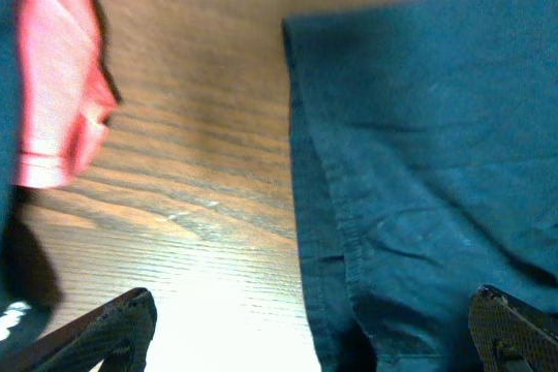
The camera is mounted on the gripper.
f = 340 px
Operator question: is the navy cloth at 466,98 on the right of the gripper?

Yep

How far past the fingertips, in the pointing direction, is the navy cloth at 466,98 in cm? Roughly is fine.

About 18 centimeters

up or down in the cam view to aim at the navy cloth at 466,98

Up

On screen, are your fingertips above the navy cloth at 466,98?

Nope

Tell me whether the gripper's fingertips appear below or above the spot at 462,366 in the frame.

Above

